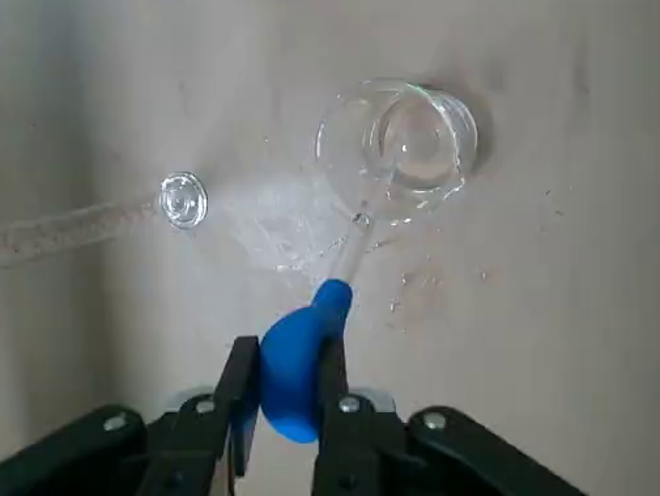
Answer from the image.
Are my fingertips within 0.008 metres of the pipette at pixel (296, 365)? No
